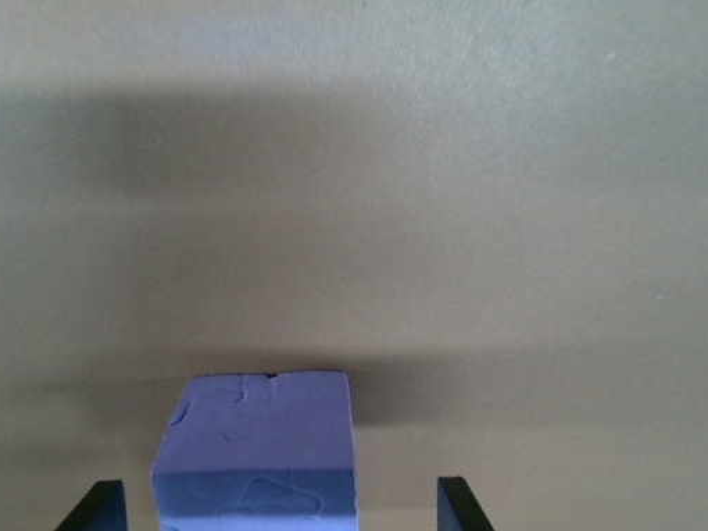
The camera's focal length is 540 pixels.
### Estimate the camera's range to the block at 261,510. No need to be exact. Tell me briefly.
14 cm from the camera.

